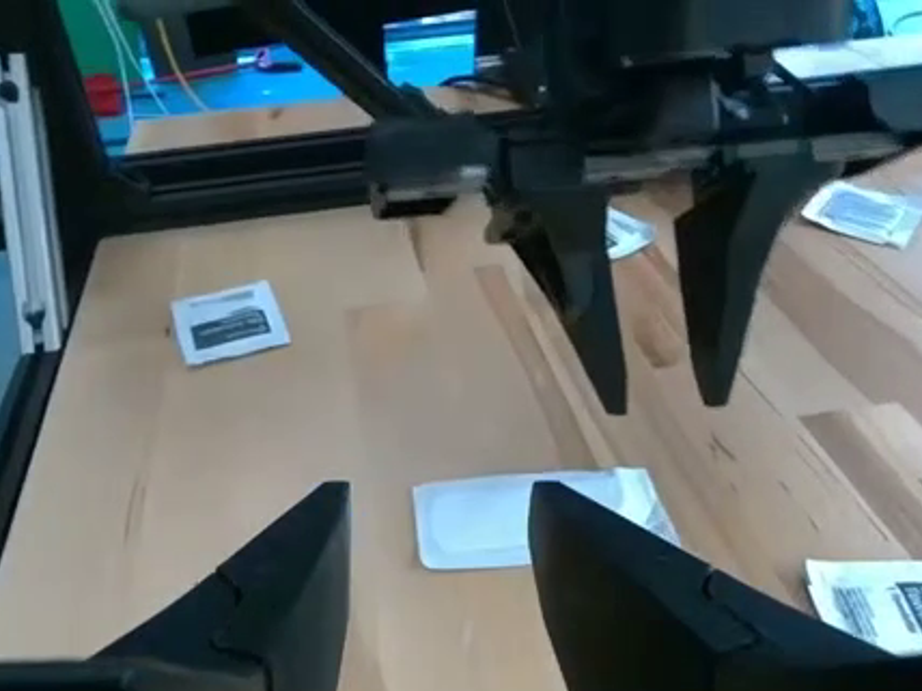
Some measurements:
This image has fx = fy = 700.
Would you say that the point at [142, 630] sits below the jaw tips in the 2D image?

yes

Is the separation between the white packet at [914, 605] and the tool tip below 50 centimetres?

yes

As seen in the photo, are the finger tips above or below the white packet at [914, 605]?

above

